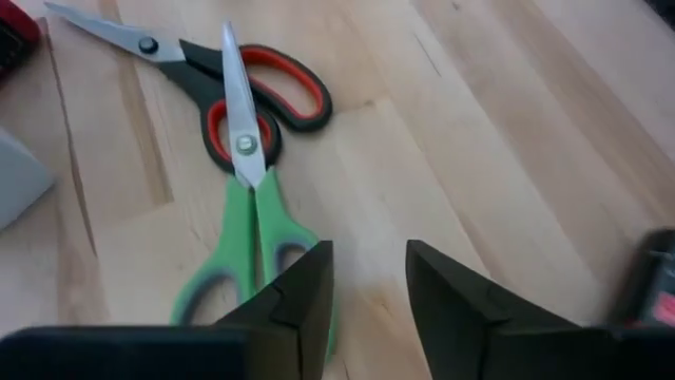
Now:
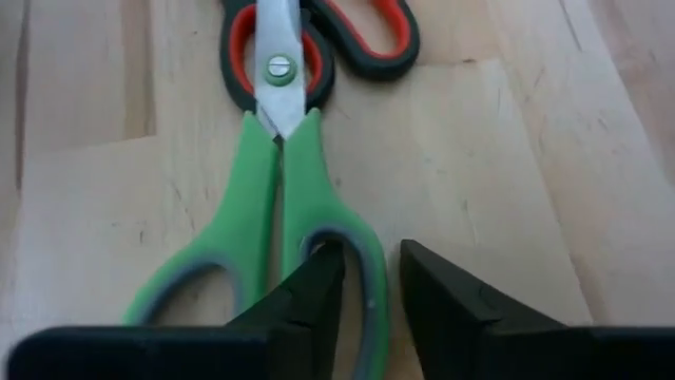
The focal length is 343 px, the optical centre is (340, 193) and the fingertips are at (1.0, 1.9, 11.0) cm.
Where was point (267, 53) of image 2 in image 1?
[236, 135]
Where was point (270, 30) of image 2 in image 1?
[237, 119]
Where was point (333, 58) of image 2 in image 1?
[277, 123]
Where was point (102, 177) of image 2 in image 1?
[147, 235]
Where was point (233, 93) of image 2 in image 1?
[218, 163]
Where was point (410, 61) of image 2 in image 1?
[328, 114]
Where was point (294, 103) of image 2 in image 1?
[258, 164]
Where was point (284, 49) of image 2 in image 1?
[247, 130]
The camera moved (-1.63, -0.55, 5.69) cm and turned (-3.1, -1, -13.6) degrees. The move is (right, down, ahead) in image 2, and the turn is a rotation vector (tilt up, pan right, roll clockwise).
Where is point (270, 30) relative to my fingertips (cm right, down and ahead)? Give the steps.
Same point in image 1: (237, 119)
Lens distortion: small
Corrected for the turn = (237, 119) rotated by (3.1, 1, 13.6) degrees = (265, 78)
Shift in y = 78 - 30 = 48 px
Pixels from centre = 78 - 193 = -115 px
Depth = (focal length * move down - pixels from centre * move ahead) / shift = (343 * (-0.55) - (-115) * 5.69) / 48 = (-188.65 - (-654.35)) / 48 = 465.7 / 48 = 9.7 cm
Right of the camera = (x - centre x) * depth / focal length = (270 - 340) * 9.7 / 343 = -2.0 cm
Down from the camera = (y - centre y) * depth / focal length = (30 - 193) * 9.7 / 343 = -4.6 cm
From the fingertips = (right, down, depth) - fingertips = (-2.0, -4.6, 9.7) - (1.0, 1.9, 11.0) = (-3.0, -6.5, -1.3) cm
Between the fingers? no
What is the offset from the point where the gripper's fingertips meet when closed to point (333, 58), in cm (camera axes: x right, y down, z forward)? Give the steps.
Same point in image 1: (277, 123)
Lens distortion: small
Corrected for the turn = (277, 123) rotated by (3.1, 1, 13.6) degrees = (303, 91)
Shift in y = 91 - 58 = 33 px
Pixels from centre = 91 - 193 = -102 px
Depth = (focal length * move down - pixels from centre * move ahead) / shift = (343 * (-0.55) - (-102) * 5.69) / 33 = (-188.65 - (-580.38)) / 33 = 391.73 / 33 = 11.9 cm
Right of the camera = (x - centre x) * depth / focal length = (333 - 340) * 11.9 / 343 = -0.2 cm
Down from the camera = (y - centre y) * depth / focal length = (58 - 193) * 11.9 / 343 = -4.7 cm
From the fingertips = (right, down, depth) - fingertips = (-0.2, -4.7, 11.9) - (1.0, 1.9, 11.0) = (-1.2, -6.6, 0.9) cm
Between the fingers? no
